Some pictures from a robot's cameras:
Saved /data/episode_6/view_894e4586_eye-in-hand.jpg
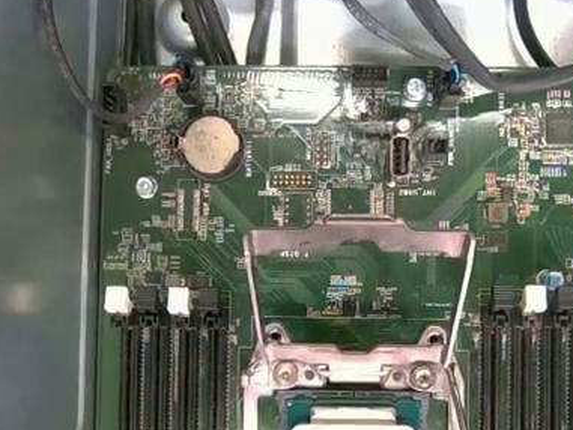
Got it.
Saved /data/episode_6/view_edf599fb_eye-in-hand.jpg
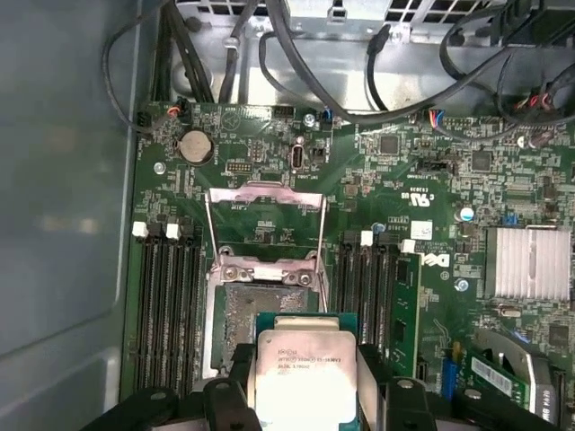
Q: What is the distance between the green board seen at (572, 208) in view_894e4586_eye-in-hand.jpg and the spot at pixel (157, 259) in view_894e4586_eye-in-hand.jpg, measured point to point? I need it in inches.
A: Estimated: 5.8 in.
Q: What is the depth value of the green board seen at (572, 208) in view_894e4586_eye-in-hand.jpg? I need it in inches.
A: It's about 8.0 in away.
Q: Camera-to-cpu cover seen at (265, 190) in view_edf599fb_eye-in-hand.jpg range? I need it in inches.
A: Depth: 8.8 in.
